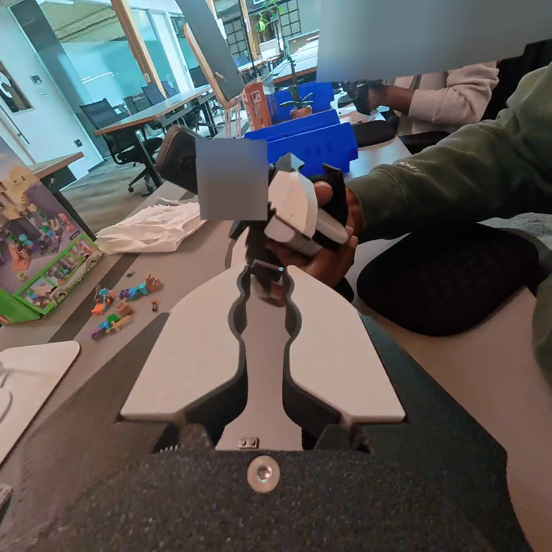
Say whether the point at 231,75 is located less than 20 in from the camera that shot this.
no
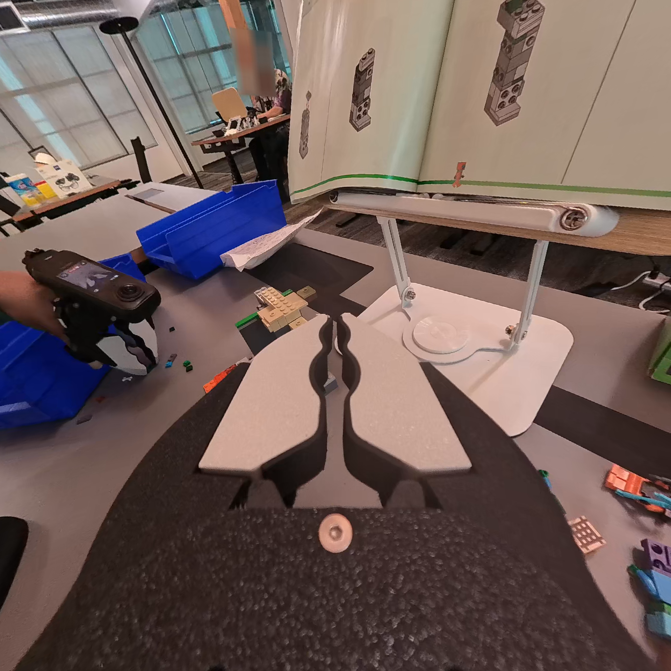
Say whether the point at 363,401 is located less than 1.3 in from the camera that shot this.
no
